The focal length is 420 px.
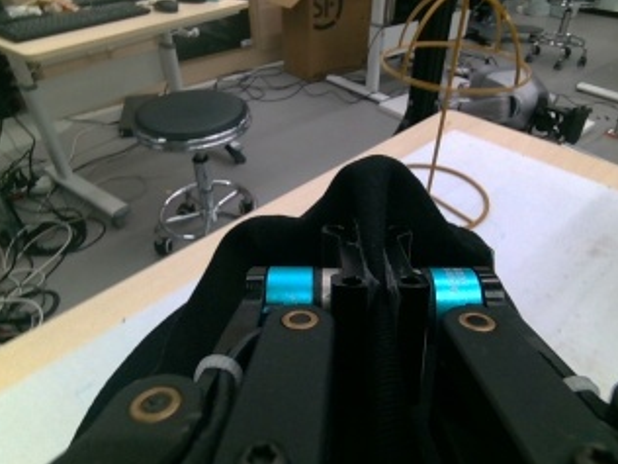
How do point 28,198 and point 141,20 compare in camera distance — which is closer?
point 141,20

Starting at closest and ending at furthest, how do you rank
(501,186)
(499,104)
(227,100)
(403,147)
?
(501,186) → (403,147) → (227,100) → (499,104)

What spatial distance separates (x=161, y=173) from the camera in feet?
5.86

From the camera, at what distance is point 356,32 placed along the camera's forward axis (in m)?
2.56

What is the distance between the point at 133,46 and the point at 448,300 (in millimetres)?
1911

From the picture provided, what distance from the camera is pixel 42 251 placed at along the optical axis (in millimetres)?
1409

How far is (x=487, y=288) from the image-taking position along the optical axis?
0.09 meters

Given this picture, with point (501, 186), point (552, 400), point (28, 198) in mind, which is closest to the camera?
point (552, 400)

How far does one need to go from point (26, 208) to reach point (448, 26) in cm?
164.6

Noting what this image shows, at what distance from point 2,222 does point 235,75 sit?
1692 mm

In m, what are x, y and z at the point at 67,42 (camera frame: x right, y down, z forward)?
(-0.640, -0.503, 1.127)

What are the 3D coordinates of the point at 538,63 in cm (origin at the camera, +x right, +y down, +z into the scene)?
(159.9, -117.1, 288.6)

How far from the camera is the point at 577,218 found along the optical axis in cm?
53.1

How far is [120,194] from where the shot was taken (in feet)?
5.47

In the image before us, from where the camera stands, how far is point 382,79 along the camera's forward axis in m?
2.62

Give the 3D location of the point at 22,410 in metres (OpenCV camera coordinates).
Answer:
(-0.231, 0.144, 0.345)

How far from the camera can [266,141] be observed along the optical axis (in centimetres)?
199.0

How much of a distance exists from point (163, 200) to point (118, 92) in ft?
1.63

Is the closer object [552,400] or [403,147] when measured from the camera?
[552,400]

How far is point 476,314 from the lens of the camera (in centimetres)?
7.3

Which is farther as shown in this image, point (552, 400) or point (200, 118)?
point (200, 118)

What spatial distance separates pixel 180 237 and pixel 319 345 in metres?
1.40
